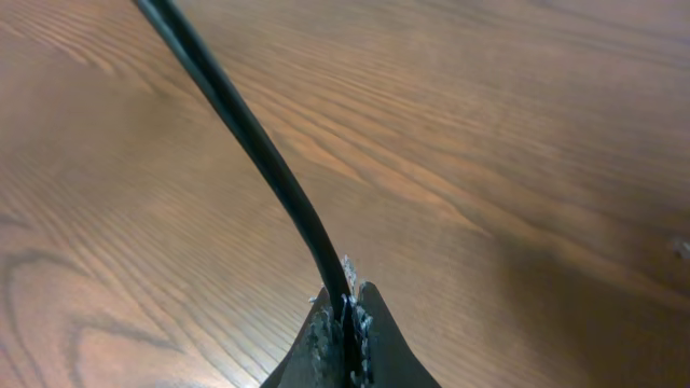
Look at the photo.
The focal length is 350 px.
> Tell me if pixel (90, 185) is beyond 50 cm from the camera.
no
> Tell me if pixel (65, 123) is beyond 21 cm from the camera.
yes
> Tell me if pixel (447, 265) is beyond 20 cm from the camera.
yes
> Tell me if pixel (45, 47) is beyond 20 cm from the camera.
yes
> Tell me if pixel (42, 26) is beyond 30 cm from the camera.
yes
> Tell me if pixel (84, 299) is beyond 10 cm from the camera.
yes
